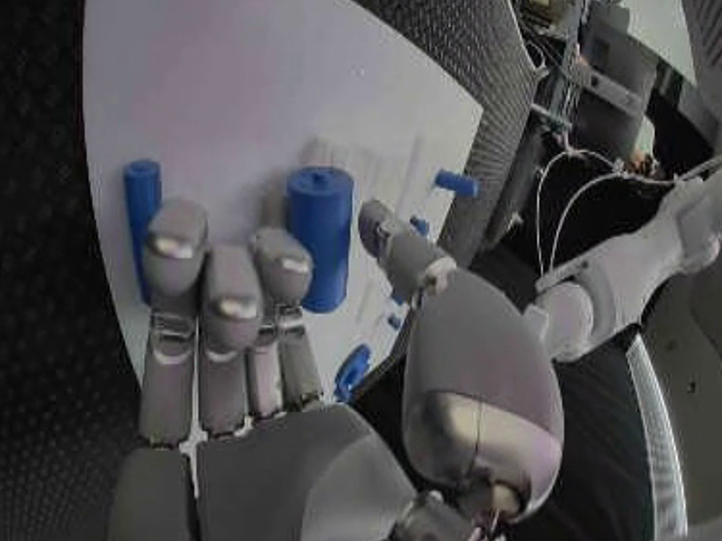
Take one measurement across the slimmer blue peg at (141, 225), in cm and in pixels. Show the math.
True span ≈ 4.7 cm
Edge pixels: (141, 160), (141, 297)
Span in pixels = 297 − 160 = 137 px
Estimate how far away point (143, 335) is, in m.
0.119
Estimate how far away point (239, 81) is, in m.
0.101
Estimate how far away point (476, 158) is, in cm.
35.8
